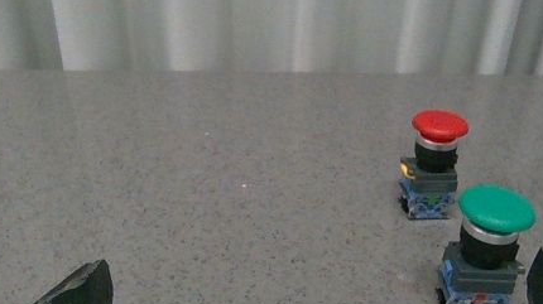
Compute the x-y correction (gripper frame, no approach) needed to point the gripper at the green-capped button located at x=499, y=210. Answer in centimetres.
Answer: 11.4 centimetres right, 8.1 centimetres down.
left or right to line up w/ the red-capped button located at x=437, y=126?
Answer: right
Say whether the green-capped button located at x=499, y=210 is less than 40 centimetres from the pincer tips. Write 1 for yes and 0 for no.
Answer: 1
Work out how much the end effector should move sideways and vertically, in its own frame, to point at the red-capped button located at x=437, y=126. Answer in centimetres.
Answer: 11.0 centimetres right, 7.9 centimetres down.
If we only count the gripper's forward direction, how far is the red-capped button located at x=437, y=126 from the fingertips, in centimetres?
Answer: Approx. 23.5 centimetres.
